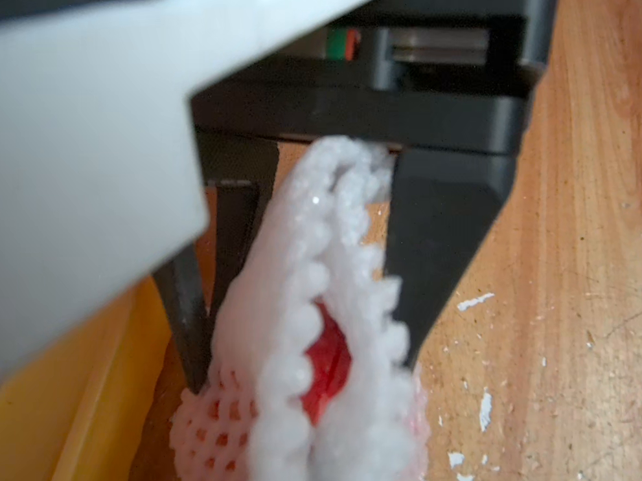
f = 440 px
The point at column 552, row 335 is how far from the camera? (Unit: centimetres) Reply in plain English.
The camera sees the point at column 552, row 335 at a depth of 20.6cm.
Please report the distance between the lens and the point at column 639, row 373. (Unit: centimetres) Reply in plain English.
The point at column 639, row 373 sits 19.5cm from the camera.
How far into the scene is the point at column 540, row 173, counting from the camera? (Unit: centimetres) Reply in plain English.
The depth at the point at column 540, row 173 is 25.0cm.
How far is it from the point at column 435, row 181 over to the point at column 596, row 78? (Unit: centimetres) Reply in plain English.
In the real scene, the point at column 435, row 181 and the point at column 596, row 78 are separated by 27.1cm, point to point.
